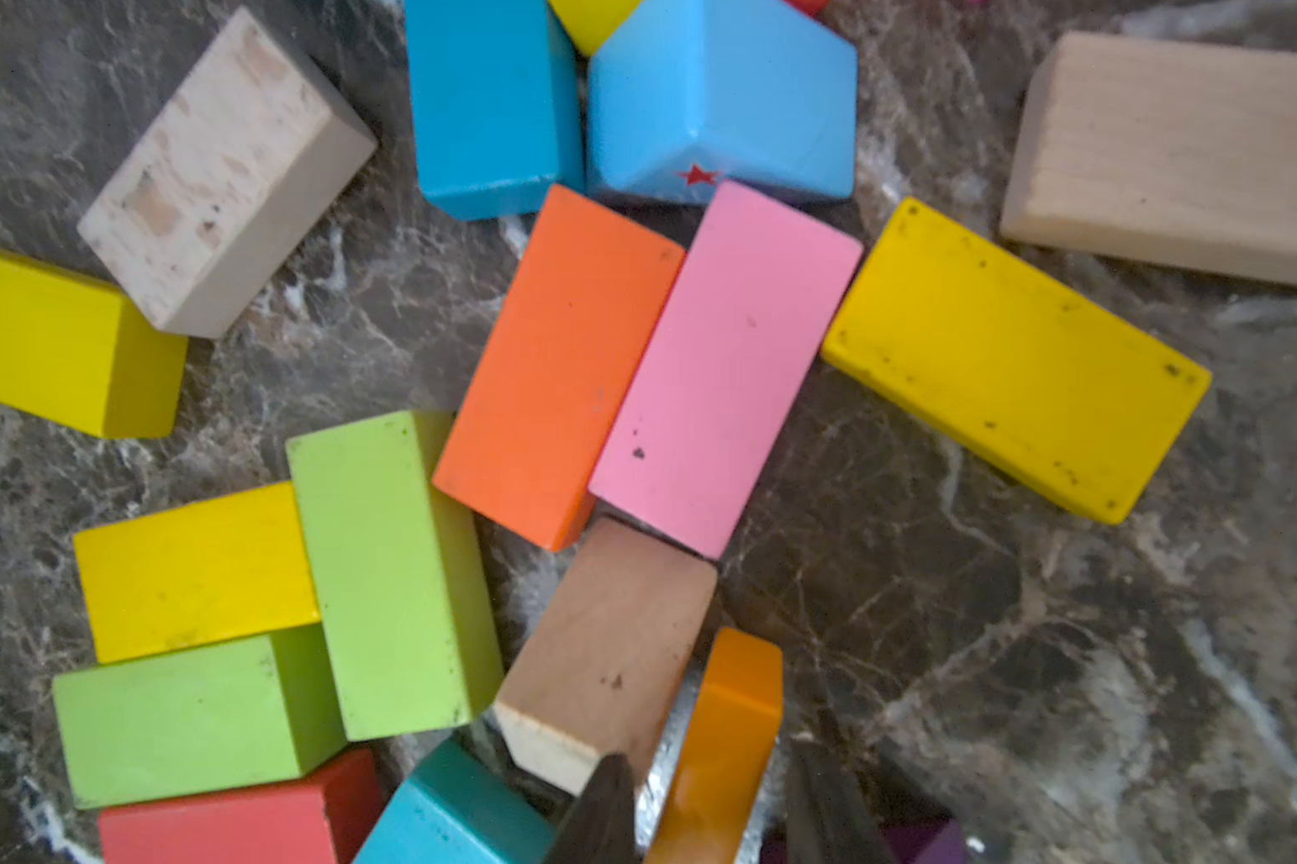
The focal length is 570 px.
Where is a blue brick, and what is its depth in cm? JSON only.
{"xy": [720, 79], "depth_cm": 9.3}
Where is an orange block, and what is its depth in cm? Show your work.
Pixel: (597, 272)
Opposite edges: (500, 523), (624, 218)
Size in the image = sqrt((624 - 500)^2 + (523 - 218)^2) = 329 px
Physical size: about 6.0 cm
Depth = focal length * physical size / size in the image = 570 * 6.0 / 329 = 10.4 cm
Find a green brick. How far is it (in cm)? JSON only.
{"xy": [395, 559], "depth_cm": 11.5}
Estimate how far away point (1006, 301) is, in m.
0.098
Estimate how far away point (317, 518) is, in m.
0.117
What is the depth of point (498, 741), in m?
0.130
